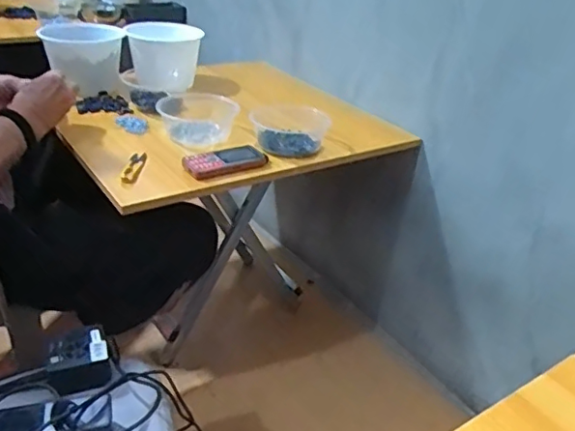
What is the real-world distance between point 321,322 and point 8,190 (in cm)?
72.8

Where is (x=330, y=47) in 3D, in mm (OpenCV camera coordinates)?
(94, -360, 1223)

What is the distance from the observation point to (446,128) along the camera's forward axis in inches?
39.75

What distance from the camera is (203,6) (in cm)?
161.0

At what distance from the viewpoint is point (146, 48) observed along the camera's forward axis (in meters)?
1.184

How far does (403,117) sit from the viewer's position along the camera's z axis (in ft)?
3.570

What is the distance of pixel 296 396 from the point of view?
115.3 cm

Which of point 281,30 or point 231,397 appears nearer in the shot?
point 231,397

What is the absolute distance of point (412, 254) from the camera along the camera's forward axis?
1164 mm

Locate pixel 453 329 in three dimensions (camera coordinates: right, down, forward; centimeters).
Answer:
(32.2, 22.0, 109.6)

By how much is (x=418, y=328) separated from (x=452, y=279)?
0.162 metres

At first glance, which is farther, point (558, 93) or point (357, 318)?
point (357, 318)

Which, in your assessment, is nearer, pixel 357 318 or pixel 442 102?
pixel 442 102

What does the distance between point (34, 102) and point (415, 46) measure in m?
0.666

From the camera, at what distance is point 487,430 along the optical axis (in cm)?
48.2

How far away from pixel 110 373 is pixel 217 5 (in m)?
1.093

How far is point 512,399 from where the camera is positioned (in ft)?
1.682

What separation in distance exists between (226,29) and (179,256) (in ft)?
2.635

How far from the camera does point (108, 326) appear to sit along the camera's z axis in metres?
0.952

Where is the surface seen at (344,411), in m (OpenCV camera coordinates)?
(0.112, 0.385, 1.121)

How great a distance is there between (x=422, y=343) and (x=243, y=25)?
0.887m

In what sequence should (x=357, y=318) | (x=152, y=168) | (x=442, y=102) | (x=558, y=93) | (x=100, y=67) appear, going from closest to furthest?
(x=558, y=93) < (x=152, y=168) < (x=442, y=102) < (x=100, y=67) < (x=357, y=318)

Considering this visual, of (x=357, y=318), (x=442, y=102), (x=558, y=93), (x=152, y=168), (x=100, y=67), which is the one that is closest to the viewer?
(x=558, y=93)
